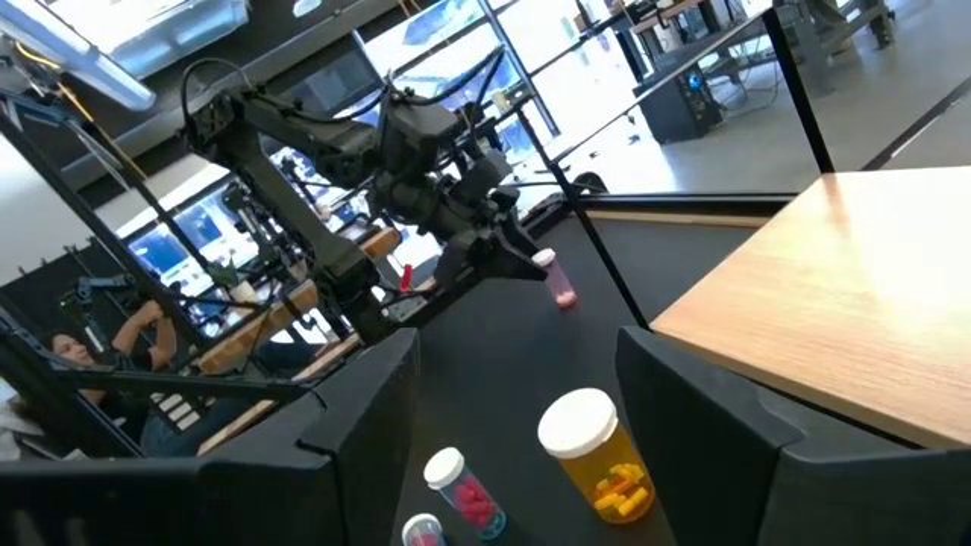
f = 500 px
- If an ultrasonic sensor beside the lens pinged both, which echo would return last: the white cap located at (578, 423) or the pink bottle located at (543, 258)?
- the pink bottle
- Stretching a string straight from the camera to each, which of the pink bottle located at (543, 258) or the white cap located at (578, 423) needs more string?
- the pink bottle
